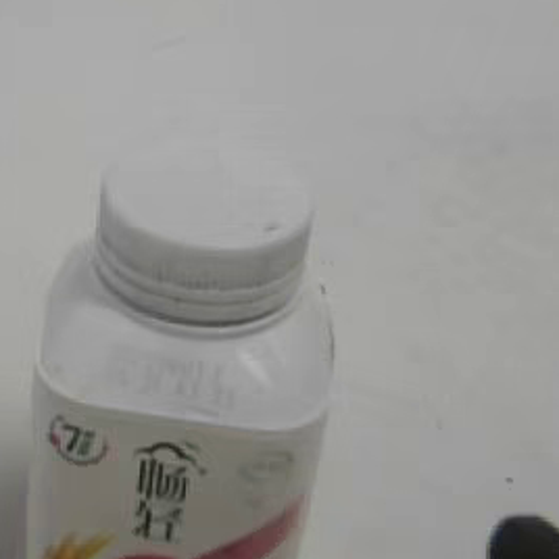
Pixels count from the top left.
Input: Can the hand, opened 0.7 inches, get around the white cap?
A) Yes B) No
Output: B) No
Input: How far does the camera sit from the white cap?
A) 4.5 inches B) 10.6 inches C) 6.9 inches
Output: C) 6.9 inches
